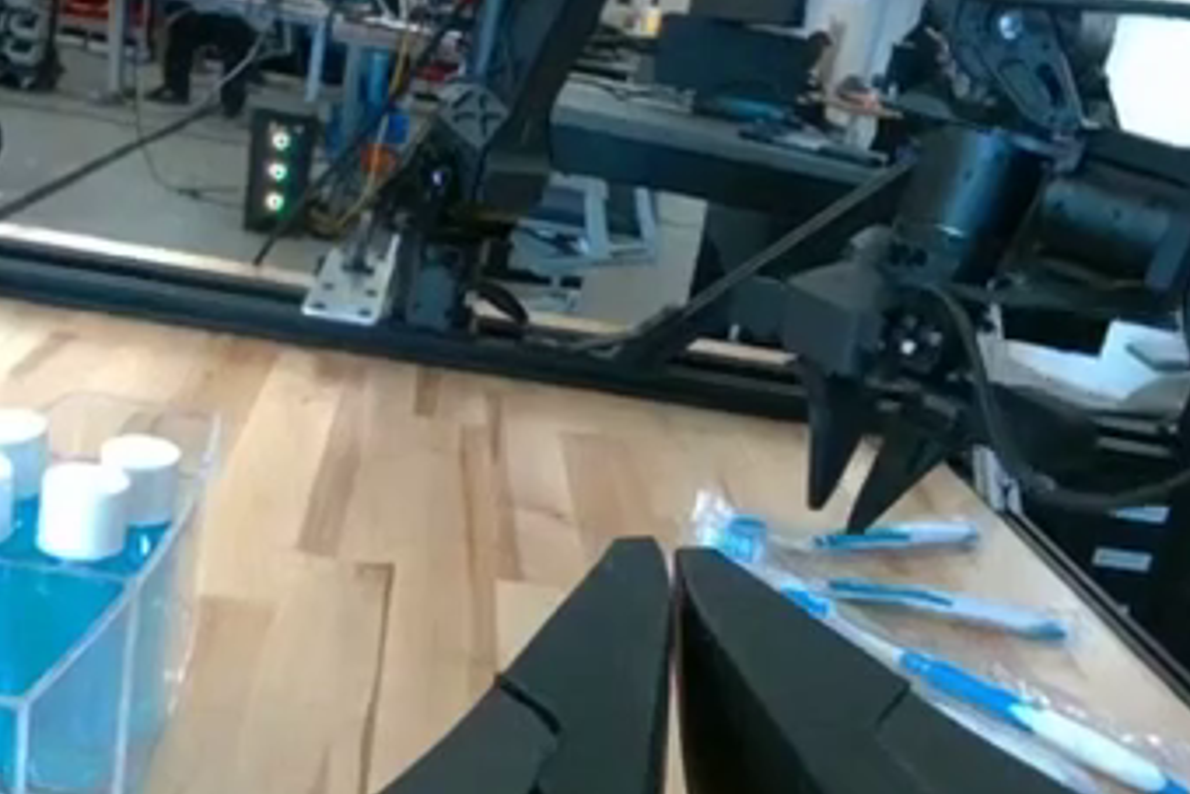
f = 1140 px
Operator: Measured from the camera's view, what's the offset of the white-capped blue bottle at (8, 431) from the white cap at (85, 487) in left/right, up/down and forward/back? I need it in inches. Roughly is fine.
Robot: 1 inch left, 1 inch up, 0 inches forward.
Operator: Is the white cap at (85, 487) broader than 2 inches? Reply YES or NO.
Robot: NO.
